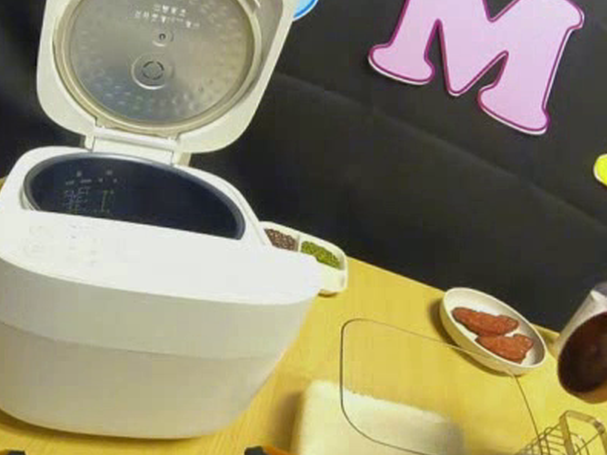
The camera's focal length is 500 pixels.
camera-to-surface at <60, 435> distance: 31.6 centimetres
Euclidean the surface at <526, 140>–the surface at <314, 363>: 59.5 centimetres
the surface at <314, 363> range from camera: 53.9 centimetres
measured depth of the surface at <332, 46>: 77.1 centimetres
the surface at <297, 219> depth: 87.8 centimetres
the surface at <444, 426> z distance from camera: 47.7 centimetres
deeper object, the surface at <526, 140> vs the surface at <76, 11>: the surface at <526, 140>
